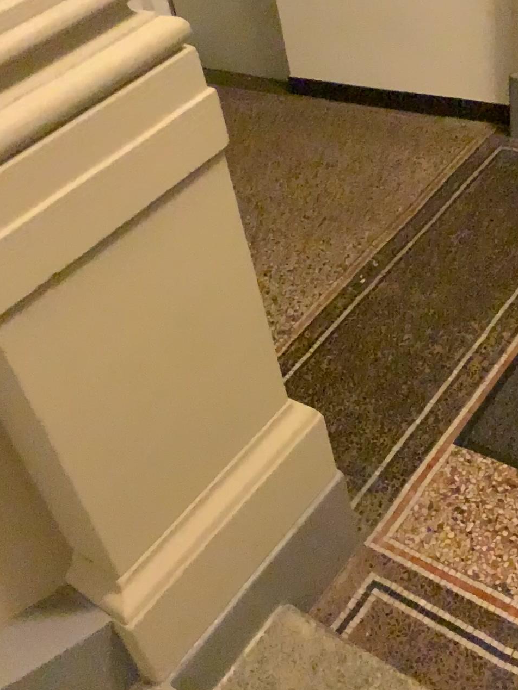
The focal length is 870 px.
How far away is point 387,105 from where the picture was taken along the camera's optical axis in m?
3.94

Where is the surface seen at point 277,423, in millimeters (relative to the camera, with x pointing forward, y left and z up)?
(1843, -40, -166)

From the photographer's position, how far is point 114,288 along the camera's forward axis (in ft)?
4.57

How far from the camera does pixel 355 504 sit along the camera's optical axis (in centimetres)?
226

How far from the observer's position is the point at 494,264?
2939 mm

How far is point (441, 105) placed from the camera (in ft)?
12.4

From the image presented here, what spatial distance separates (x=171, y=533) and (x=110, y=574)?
14 cm

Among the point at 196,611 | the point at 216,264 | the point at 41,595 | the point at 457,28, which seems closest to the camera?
the point at 216,264

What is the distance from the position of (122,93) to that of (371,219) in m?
2.11

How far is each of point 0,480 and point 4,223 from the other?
1.74 ft

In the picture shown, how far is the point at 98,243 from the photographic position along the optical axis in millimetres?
1335

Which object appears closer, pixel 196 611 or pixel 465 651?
pixel 196 611

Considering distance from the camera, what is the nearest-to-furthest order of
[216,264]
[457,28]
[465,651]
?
[216,264] → [465,651] → [457,28]

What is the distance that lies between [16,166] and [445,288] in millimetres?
1966

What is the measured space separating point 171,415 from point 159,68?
62 cm

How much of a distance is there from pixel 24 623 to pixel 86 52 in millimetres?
1006

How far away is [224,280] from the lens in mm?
1595

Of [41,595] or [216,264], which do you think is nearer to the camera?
[216,264]

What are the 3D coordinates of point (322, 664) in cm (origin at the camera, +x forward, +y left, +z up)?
(186, -14, -68)

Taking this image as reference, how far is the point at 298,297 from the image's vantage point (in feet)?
9.87

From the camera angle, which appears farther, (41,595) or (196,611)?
(196,611)

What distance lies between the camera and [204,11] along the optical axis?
176 inches

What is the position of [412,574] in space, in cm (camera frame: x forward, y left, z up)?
(211, -37, -56)
